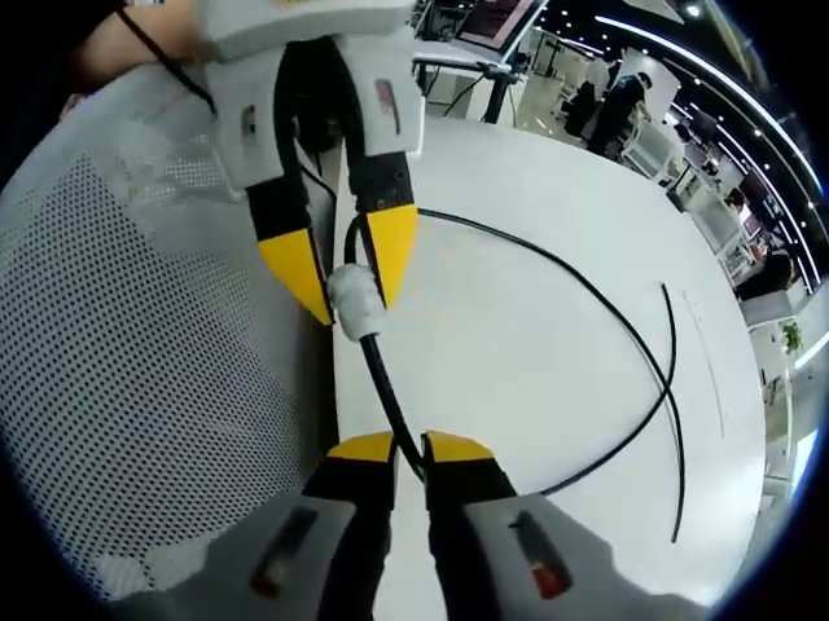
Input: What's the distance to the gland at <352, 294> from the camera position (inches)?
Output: Looks like 4.1 in.
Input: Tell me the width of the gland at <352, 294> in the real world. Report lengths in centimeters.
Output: I'd say 1.9 cm.
